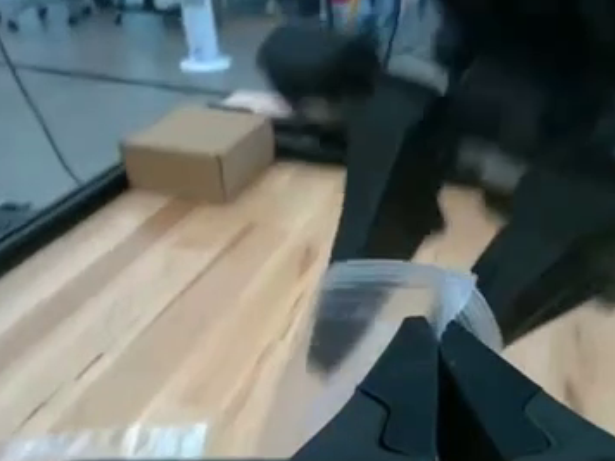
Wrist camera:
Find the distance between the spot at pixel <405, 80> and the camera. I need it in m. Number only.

0.176

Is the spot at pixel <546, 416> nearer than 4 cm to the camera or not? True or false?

False

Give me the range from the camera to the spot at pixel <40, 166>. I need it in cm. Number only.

239.7

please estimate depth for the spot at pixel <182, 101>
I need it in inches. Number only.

118.8

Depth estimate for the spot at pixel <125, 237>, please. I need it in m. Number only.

0.500

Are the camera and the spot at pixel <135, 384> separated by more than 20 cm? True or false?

True

